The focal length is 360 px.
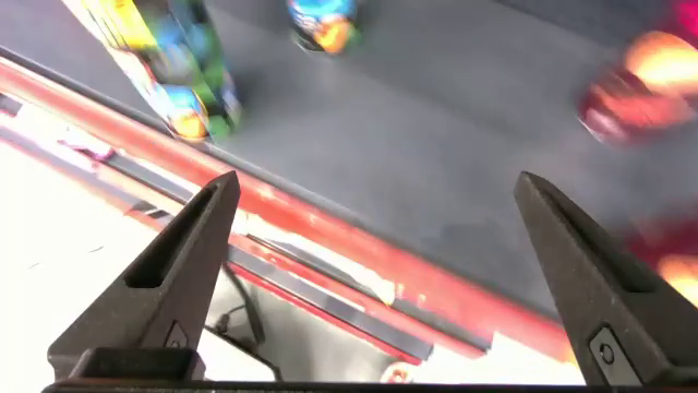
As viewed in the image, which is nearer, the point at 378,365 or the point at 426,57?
the point at 426,57

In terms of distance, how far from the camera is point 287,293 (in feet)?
3.65

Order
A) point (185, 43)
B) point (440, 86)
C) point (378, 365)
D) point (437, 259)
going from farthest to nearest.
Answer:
point (378, 365) → point (440, 86) → point (437, 259) → point (185, 43)

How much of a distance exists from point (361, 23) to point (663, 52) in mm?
253

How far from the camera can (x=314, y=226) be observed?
297mm

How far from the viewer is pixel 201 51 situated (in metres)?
0.22

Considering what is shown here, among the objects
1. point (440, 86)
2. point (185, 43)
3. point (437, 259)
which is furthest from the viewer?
point (440, 86)

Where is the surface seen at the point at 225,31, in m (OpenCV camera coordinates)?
(-0.122, -0.170, 0.354)

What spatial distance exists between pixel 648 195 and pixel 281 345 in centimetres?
104.5

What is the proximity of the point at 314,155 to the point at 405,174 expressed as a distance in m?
0.08

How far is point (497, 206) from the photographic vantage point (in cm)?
29.6

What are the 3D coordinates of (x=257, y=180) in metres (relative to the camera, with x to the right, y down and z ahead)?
(-0.074, -0.017, 0.296)

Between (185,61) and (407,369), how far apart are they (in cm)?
99.4

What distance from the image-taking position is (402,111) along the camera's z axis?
1.074ft

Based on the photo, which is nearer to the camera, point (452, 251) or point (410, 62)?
point (452, 251)

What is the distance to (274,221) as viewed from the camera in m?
0.32

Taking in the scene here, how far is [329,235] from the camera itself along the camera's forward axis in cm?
29.7

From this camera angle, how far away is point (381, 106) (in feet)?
1.08

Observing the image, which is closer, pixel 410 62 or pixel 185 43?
pixel 185 43

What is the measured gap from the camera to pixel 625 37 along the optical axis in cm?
36.8

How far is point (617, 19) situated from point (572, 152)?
162 mm

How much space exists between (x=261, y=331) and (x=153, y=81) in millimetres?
1038

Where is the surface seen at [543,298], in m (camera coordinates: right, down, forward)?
(0.148, 0.073, 0.268)
